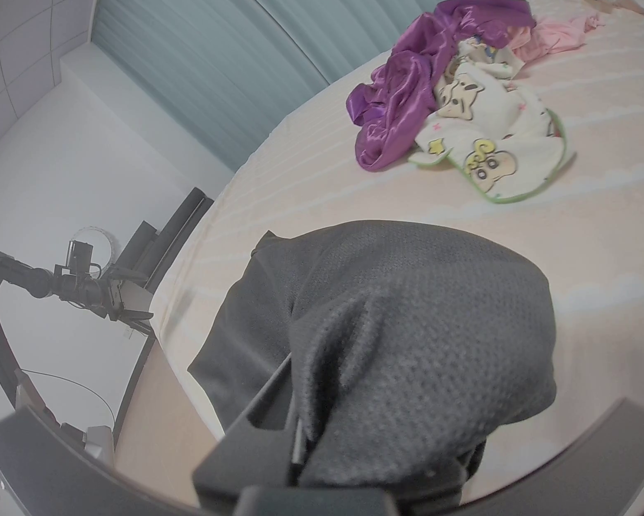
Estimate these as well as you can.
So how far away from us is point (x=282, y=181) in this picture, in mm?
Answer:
The distance from the camera to point (x=282, y=181) is 451 millimetres.
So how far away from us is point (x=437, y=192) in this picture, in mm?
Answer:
The depth of point (x=437, y=192) is 168 millimetres.
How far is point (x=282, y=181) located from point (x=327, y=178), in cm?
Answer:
The direct distance between point (x=282, y=181) and point (x=327, y=178) works out to 17.2 centimetres.
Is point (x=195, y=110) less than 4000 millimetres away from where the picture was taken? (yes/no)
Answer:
Yes.
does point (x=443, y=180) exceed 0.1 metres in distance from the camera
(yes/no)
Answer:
Yes.
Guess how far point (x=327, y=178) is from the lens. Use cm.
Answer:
Relative to the camera, point (x=327, y=178) sits at a depth of 31.7 centimetres.
